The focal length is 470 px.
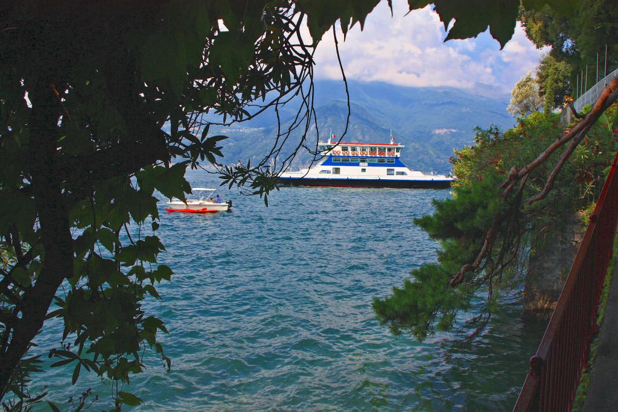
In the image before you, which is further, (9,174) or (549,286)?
(549,286)

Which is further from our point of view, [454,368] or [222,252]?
[222,252]

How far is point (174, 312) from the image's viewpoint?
12250mm

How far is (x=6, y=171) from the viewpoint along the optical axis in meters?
1.47

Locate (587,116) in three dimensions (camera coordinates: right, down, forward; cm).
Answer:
(250, -80, 420)

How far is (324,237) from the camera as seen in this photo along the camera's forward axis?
974 inches

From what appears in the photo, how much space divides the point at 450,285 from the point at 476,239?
61 cm

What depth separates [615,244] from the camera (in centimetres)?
513

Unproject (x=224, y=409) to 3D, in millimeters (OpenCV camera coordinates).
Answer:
(-1350, 3261, 7492)

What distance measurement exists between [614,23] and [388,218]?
18185 mm

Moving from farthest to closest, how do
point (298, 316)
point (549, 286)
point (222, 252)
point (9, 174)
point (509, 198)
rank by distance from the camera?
point (222, 252)
point (298, 316)
point (549, 286)
point (509, 198)
point (9, 174)

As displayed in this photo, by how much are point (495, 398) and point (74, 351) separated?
7.81 m

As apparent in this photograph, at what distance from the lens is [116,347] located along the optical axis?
1687 millimetres

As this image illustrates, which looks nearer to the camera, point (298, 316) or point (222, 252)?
point (298, 316)

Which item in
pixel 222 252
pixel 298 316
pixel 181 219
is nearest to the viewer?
pixel 298 316

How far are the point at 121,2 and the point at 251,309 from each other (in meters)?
11.9

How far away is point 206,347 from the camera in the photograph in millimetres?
9961

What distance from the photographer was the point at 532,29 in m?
23.8

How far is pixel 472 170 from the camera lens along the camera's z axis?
12.6 m

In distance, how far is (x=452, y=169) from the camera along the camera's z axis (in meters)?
18.1

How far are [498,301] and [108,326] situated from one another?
1198cm

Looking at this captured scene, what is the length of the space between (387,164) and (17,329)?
5435 centimetres

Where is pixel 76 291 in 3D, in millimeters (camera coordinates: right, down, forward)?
(-811, 299, 1630)
